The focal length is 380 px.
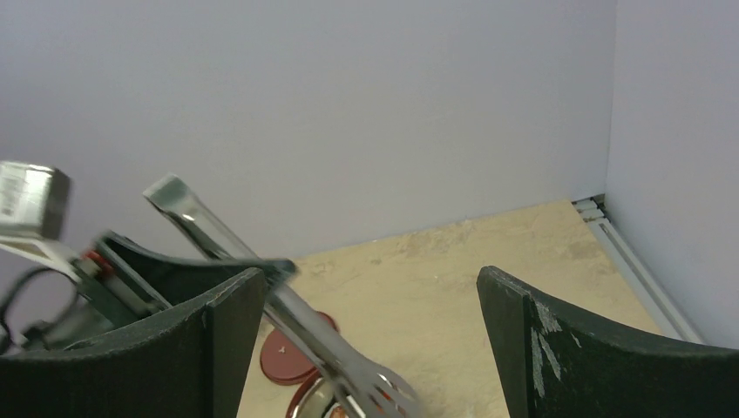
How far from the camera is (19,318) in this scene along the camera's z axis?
772 millimetres

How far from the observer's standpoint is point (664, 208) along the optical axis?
0.55 metres

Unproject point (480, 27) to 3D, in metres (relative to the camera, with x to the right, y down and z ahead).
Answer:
(0.163, -0.288, 0.584)

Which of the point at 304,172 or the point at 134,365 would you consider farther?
the point at 304,172

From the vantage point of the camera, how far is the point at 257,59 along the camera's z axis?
2.025 ft

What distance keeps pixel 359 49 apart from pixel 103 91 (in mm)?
454

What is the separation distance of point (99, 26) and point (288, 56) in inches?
11.87

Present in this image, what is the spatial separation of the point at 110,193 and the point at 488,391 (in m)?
0.80

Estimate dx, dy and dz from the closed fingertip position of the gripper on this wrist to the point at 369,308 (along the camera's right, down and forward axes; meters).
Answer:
(-0.011, 0.140, 0.544)

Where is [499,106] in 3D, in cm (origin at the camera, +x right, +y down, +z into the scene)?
(21.4, -18.3, 65.3)

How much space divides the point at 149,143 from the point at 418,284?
569mm

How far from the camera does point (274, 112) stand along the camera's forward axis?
0.67 metres

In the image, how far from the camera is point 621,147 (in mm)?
635

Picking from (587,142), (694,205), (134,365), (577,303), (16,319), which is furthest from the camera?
(16,319)

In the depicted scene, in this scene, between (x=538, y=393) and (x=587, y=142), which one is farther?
(x=587, y=142)

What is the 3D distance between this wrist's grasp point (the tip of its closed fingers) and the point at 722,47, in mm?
477

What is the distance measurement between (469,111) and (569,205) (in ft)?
0.94

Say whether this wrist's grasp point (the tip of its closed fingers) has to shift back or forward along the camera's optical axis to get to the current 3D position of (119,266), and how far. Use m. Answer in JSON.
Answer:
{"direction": "forward", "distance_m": 0.070}

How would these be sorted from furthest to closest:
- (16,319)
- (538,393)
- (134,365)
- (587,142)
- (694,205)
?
1. (16,319)
2. (587,142)
3. (694,205)
4. (538,393)
5. (134,365)

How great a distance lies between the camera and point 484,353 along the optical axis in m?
0.55

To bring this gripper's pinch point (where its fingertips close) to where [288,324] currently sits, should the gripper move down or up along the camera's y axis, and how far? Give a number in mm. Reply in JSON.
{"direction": "down", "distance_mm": 48}

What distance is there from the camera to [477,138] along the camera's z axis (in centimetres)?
68.7

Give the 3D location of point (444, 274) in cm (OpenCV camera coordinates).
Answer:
(12.5, 11.5, 69.9)

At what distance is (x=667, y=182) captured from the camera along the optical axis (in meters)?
0.53

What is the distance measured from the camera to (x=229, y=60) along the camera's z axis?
619 mm

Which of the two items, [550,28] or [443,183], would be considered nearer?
[550,28]

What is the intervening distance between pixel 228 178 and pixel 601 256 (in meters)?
0.69
